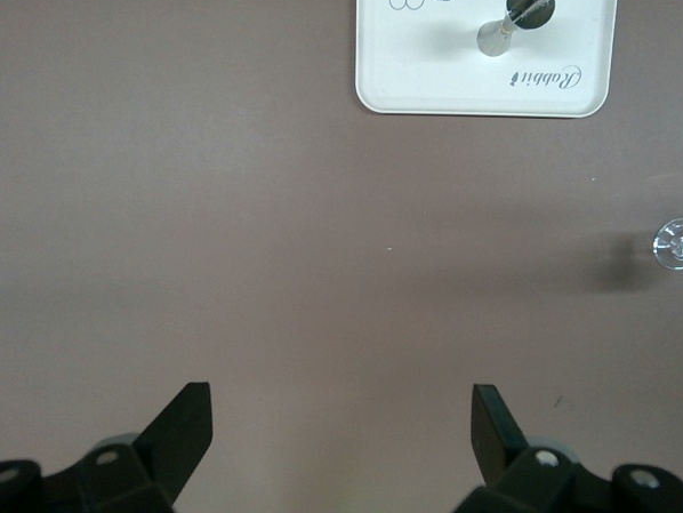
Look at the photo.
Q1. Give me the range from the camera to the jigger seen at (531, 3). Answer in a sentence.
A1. The distance from the camera to the jigger seen at (531, 3) is 41.5cm.

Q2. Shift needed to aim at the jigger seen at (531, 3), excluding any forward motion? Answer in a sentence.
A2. Aiming the tool tip at the jigger seen at (531, 3) without moving forward requires 16.4cm right and 26.6cm up.

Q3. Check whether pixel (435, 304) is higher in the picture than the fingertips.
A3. Yes.

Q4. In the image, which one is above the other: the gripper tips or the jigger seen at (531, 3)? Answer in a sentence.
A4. In the image, the jigger seen at (531, 3) is above the gripper tips.

